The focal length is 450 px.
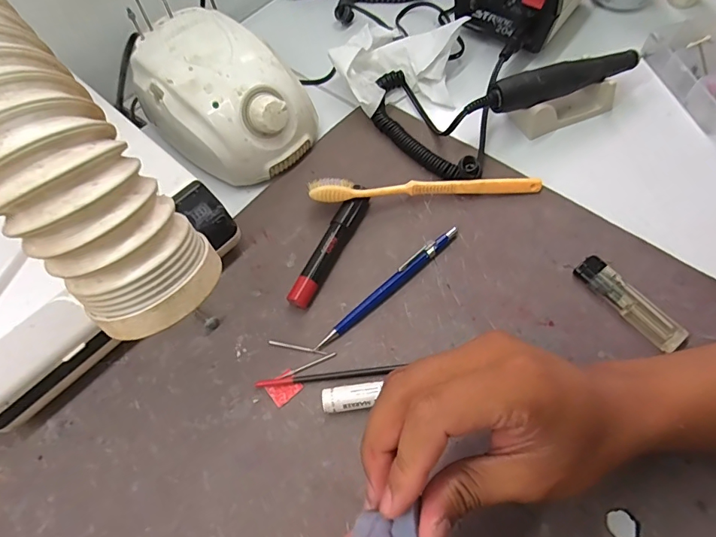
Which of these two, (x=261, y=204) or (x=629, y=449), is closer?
(x=629, y=449)

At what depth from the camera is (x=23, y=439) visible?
0.305 m

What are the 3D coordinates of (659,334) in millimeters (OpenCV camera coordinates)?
(208, 45, 293)

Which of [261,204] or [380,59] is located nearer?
[261,204]

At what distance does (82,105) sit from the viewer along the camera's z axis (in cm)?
18.2

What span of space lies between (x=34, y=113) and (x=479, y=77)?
0.383 metres

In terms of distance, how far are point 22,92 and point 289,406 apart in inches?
8.51

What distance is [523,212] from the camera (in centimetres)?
35.1

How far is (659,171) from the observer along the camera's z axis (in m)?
0.431

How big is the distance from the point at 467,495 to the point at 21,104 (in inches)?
8.93

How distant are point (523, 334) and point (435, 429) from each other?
16.4 centimetres

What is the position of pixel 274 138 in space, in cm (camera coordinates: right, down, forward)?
(-6.6, -10.4, 36.4)

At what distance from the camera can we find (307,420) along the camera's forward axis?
29.4 centimetres

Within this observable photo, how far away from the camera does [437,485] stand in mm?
186

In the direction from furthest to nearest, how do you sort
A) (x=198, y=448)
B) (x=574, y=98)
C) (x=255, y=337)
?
(x=574, y=98), (x=255, y=337), (x=198, y=448)

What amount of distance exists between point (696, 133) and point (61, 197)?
47.0cm

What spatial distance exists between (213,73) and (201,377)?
0.734ft

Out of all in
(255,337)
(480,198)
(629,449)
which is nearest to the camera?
(629,449)

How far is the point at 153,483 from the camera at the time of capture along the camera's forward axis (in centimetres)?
28.6

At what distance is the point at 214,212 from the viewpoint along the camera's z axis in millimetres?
315

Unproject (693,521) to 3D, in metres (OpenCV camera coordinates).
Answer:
(0.197, 0.148, 0.248)

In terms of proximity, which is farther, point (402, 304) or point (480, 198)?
point (480, 198)

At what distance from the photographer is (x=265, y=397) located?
30.3 centimetres
